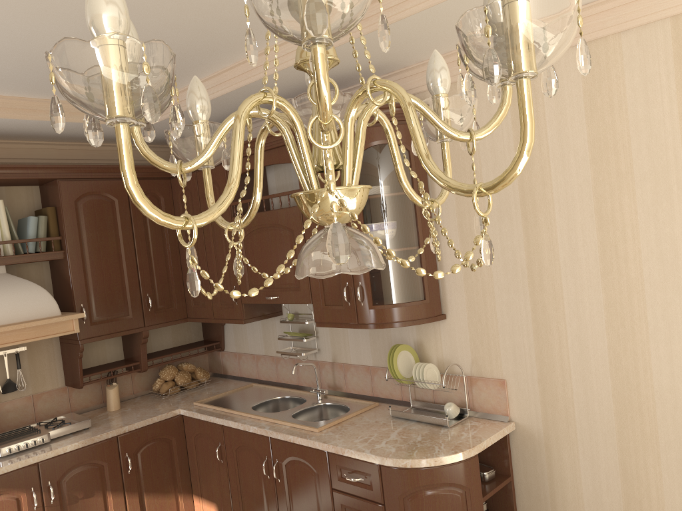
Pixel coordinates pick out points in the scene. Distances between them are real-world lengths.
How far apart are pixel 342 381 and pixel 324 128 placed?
299 cm

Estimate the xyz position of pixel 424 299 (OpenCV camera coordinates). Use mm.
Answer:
(392, 208, 2770)

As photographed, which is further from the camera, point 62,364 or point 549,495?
point 62,364

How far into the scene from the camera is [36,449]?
301cm

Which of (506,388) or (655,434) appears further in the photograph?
(506,388)

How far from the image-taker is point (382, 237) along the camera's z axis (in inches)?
108

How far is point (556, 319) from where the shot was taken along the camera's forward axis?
2451mm

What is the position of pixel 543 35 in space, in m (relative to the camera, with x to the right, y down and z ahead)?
(0.15, -0.17, 0.44)

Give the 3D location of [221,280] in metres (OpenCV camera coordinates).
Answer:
(-0.12, 0.02, 0.58)

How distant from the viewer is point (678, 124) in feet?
6.79

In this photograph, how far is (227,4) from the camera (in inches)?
81.9

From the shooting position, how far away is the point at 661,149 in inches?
83.2

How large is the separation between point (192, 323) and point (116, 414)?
2.99 ft

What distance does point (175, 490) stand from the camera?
135 inches

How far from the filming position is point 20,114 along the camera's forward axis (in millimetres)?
2938

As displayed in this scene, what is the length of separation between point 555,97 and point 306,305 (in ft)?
6.00

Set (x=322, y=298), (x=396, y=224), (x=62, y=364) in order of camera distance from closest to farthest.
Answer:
(x=396, y=224)
(x=322, y=298)
(x=62, y=364)

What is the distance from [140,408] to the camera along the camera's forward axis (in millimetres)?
3573

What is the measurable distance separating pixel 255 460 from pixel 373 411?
2.15 ft

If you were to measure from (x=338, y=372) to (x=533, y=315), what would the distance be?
126cm

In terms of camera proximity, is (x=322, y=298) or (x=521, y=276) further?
(x=322, y=298)

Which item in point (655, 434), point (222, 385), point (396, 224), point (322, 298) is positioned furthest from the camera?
point (222, 385)

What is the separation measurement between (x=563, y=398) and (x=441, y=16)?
5.26 feet
